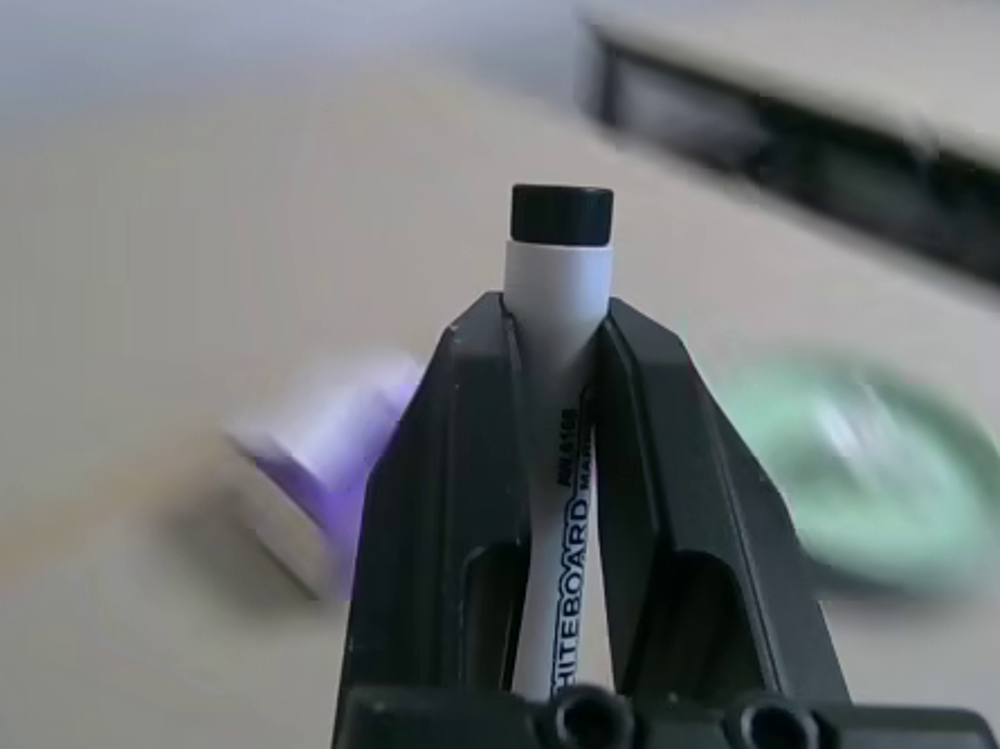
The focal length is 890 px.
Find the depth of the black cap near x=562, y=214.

12 centimeters.

